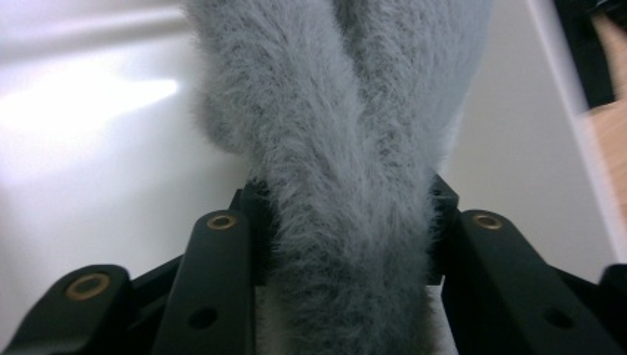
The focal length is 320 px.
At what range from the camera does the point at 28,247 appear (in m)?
0.131

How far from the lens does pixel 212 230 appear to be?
7.2 centimetres

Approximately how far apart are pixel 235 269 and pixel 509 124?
0.880 ft

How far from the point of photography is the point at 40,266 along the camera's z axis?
0.436 ft

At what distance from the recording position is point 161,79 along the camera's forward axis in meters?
0.158

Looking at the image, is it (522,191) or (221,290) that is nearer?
(221,290)

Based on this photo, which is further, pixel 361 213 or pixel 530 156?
pixel 530 156

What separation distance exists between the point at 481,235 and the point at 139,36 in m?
0.170

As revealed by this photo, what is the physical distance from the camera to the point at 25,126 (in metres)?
0.134

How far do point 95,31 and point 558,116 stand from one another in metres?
0.349

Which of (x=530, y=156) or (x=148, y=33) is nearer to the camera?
(x=148, y=33)

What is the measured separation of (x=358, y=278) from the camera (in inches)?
2.98

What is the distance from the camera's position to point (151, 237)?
150 millimetres

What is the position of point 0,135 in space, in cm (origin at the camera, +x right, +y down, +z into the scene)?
(-12.8, -1.7, 13.0)

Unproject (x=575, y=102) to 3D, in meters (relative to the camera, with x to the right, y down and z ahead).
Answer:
(0.247, -0.071, 0.299)

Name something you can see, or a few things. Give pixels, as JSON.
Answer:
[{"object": "sock", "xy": [348, 170]}]

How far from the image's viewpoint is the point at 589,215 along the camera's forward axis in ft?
0.938

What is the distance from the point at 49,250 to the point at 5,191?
2.9 centimetres
